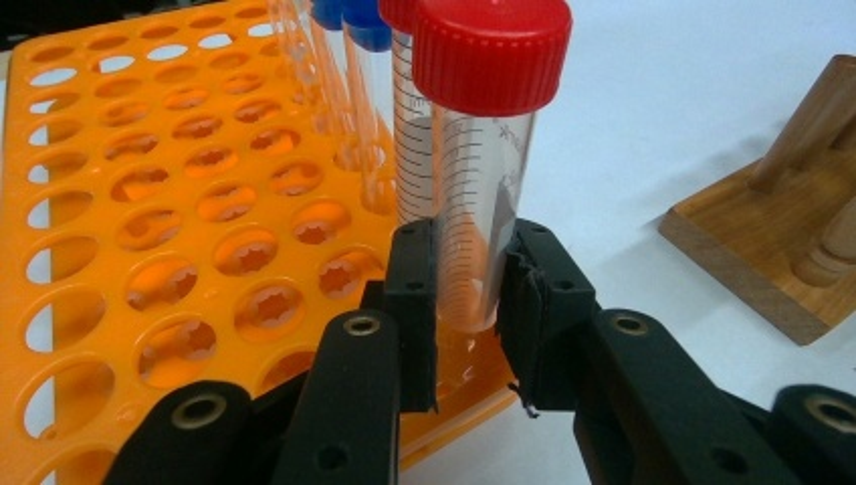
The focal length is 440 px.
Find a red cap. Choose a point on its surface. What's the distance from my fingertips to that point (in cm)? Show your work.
Where the fingertips would meet: pixel (468, 268), depth ≈ 11.2 cm
Red cap: pixel (489, 43), depth ≈ 5.0 cm
Ahead = object depth − fingertip depth = 5.0 − 11.2 = -6.2 cm
Right of the fingertips ≈ -0.3 cm
Down from the fingertips ≈ -3.0 cm
Distance = √(ahead² + right² + down²) = √((-6.2)² + (-0.3)² + (-3.0)²) = 6.9 cm
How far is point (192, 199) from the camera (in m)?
0.137
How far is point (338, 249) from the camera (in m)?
0.125
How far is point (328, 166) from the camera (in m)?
0.147
